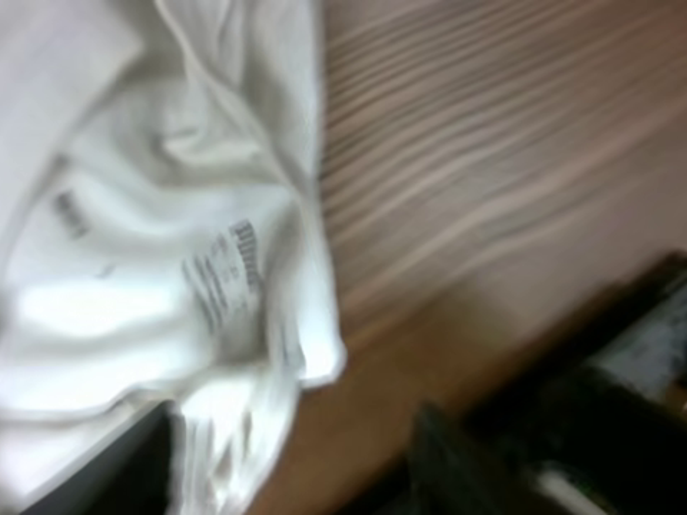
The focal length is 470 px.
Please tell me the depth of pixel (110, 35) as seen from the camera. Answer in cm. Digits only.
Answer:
12.4
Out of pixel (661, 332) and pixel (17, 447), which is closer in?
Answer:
pixel (17, 447)
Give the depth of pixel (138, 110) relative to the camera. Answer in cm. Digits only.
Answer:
13.2
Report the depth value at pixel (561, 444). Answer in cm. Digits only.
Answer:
28.8
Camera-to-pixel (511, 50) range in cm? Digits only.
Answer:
22.2
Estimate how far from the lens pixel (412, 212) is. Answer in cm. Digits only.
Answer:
22.4
